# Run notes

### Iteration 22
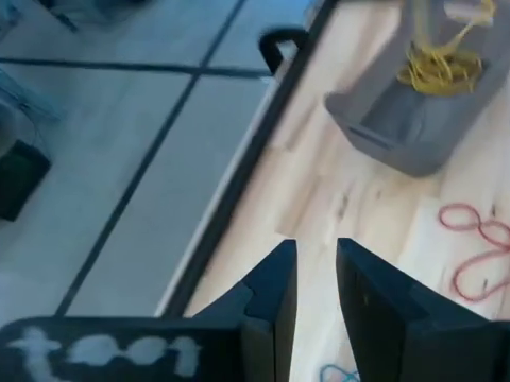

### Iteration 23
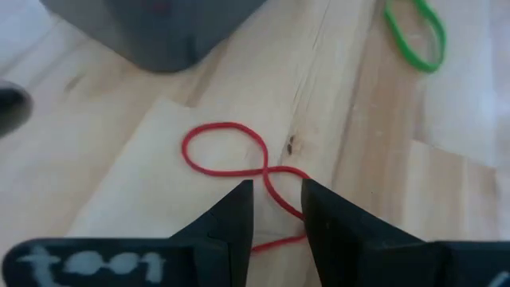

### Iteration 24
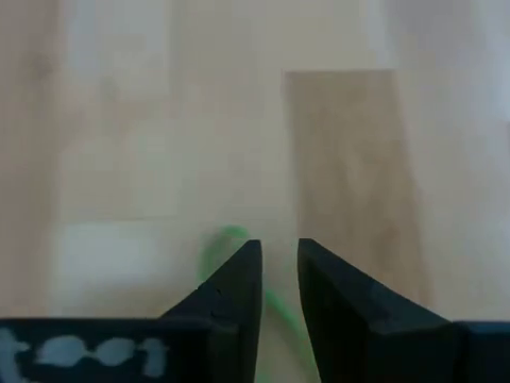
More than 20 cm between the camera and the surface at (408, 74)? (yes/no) No.
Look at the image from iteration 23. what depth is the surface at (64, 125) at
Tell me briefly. Around 12.5 cm.
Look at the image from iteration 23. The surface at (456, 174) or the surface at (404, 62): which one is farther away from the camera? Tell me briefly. The surface at (404, 62), it's more distant.
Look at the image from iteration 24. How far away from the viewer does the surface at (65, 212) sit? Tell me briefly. Around 12.4 cm.
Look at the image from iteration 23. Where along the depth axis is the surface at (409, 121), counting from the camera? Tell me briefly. Depth: 13.8 cm.
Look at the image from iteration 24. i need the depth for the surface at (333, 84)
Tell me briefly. Looks like 14.5 cm.
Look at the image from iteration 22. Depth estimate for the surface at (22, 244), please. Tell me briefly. I'd say 229.3 cm.
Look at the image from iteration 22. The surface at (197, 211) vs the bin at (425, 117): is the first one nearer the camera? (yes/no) No.
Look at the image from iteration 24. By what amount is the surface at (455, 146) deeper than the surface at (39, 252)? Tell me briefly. Depth difference is 2.3 cm.
